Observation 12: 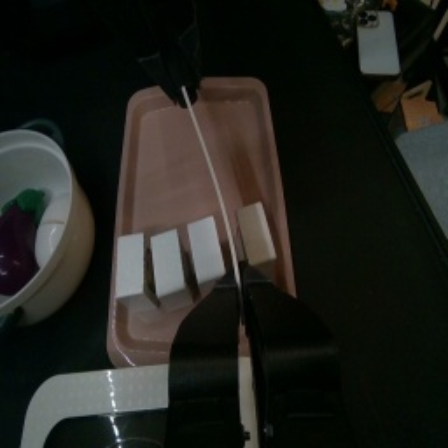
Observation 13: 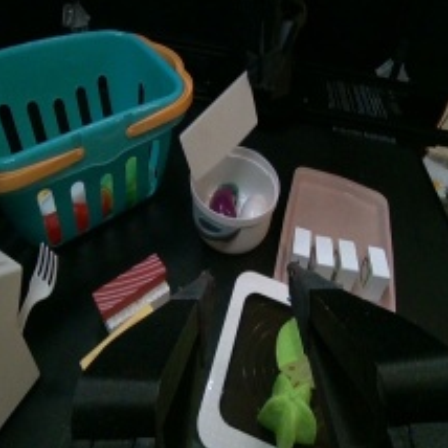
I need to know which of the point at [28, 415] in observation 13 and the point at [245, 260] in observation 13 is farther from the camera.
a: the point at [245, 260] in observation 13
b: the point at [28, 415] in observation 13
a
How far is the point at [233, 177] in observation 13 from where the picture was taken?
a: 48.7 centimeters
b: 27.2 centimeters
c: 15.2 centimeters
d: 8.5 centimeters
a
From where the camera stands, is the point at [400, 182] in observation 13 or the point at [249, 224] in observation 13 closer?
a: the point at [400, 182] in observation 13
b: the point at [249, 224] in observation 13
b
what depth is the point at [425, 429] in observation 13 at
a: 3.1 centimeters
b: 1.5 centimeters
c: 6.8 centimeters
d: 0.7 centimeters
c
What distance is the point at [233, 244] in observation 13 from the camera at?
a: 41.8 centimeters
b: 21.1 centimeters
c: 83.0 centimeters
a
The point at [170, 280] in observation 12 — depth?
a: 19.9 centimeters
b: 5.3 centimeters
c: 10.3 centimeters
a
